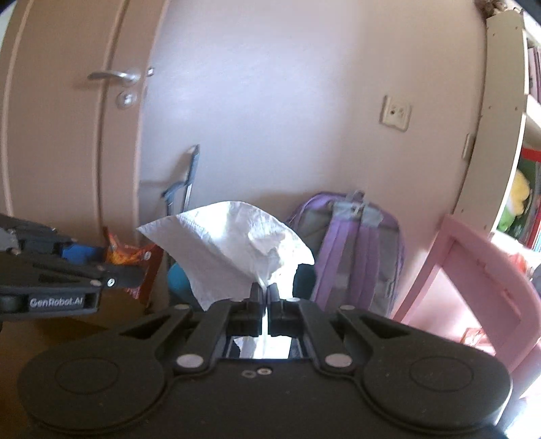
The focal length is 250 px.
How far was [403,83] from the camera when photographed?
537 millimetres

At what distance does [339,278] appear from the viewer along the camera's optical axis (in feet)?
1.997

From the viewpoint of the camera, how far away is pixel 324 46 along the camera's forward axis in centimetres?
53.6

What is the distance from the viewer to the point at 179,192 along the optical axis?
28.49 inches

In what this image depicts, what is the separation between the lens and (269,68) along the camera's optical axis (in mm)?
584

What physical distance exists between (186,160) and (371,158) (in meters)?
0.539

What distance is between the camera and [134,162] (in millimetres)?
629

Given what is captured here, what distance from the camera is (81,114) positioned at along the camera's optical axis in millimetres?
540

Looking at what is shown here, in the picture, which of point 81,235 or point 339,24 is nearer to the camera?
point 339,24

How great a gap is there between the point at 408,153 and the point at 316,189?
0.296 m

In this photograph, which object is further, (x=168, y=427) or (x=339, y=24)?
(x=339, y=24)

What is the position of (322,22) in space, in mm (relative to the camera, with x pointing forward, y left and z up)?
(505, -153, 570)

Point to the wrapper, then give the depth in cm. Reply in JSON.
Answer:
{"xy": [135, 257], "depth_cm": 18.1}

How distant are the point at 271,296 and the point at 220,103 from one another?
0.667 meters

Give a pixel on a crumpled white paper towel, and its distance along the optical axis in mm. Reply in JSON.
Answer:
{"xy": [232, 250], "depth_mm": 151}

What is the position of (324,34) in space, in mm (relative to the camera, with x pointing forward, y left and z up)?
(521, -156, 535)

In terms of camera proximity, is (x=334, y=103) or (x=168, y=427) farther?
(x=334, y=103)

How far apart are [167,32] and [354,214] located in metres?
0.784

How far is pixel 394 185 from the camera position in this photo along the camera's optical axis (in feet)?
2.138
